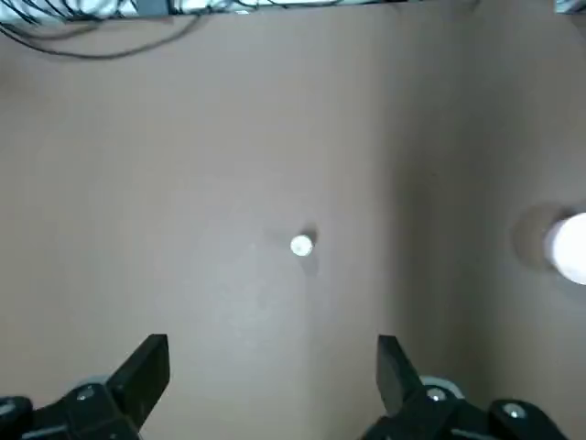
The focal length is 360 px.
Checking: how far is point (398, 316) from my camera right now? 64.9 centimetres.
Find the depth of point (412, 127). 62.2 centimetres.
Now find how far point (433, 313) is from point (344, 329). 16.4 centimetres.
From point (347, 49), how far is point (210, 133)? 28.5 centimetres.
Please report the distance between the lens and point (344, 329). 65.7 centimetres.
